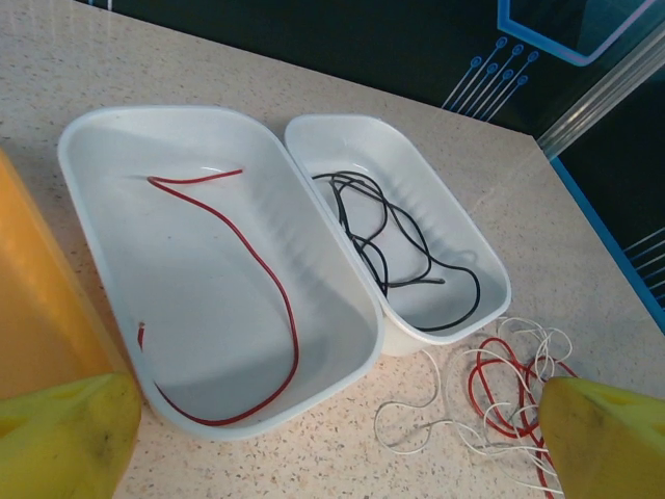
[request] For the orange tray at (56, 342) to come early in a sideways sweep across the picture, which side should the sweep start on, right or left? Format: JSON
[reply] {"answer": "left"}
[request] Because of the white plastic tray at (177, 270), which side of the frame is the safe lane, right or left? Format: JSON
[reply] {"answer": "right"}
